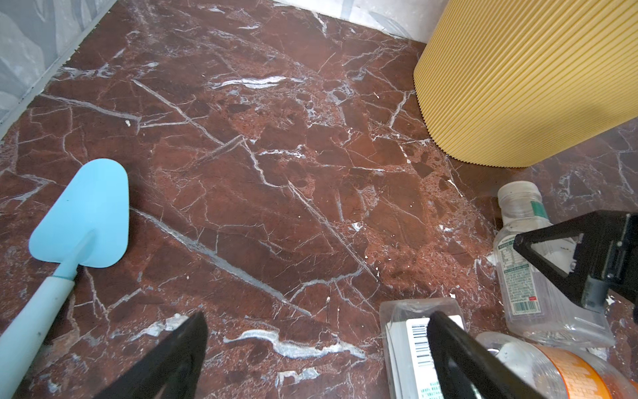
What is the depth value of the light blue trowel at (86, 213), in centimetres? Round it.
20 cm
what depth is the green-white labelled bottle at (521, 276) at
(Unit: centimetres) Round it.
22 cm
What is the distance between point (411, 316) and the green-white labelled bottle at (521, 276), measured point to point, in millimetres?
131 mm
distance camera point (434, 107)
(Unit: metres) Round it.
0.31 m
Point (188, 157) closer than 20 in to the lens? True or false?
true
